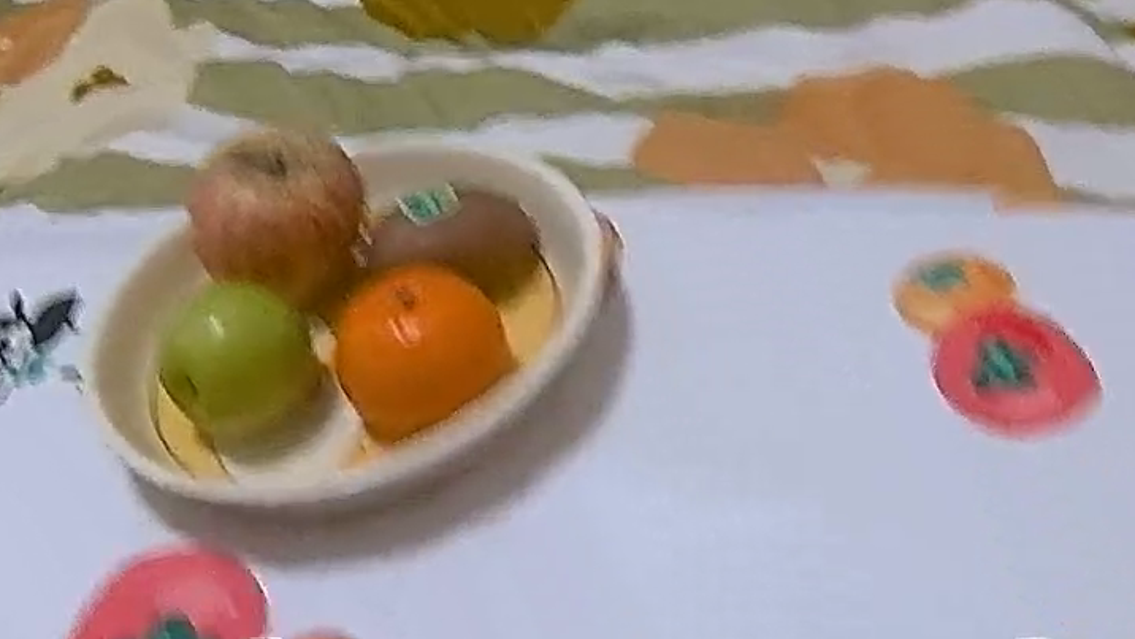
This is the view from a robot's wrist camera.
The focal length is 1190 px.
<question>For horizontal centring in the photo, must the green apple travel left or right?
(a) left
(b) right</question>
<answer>b</answer>
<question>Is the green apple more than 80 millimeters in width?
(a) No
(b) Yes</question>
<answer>a</answer>
